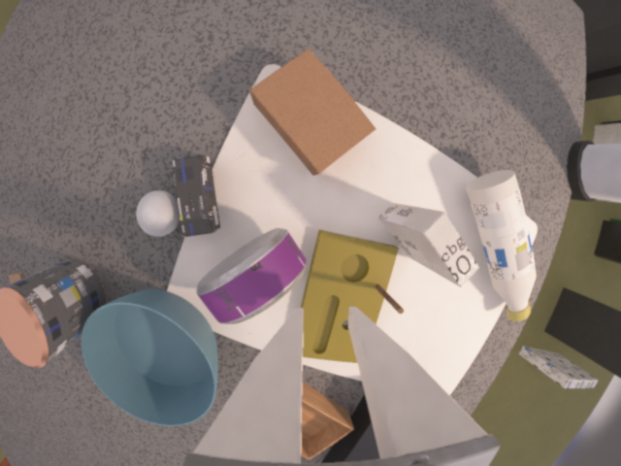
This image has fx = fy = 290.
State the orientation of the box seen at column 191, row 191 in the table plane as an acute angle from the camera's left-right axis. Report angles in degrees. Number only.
83
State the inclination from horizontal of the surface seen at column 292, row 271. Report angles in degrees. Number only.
49
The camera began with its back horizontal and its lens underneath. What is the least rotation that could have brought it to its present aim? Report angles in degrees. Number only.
11
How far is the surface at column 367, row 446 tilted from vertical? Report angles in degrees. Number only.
90
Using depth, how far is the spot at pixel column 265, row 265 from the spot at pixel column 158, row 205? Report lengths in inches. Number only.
4.2
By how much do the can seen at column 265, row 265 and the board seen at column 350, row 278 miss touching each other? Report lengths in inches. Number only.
0.7
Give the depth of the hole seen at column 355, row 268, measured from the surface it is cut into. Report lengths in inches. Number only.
0.3
